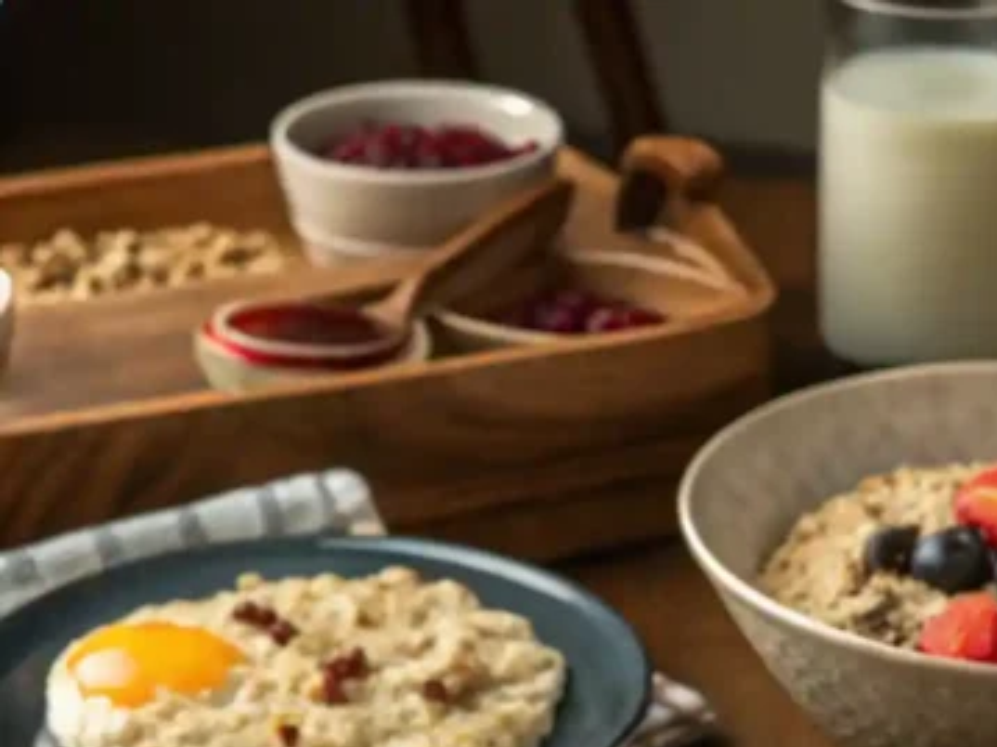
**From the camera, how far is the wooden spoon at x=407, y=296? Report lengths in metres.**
1.413 metres.

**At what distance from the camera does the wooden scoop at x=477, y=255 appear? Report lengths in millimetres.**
1444 millimetres.

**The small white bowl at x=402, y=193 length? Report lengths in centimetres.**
10.4 centimetres.

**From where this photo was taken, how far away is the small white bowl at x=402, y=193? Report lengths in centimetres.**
149.2 centimetres.

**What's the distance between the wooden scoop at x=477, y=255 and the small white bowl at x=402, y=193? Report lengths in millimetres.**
62 millimetres.

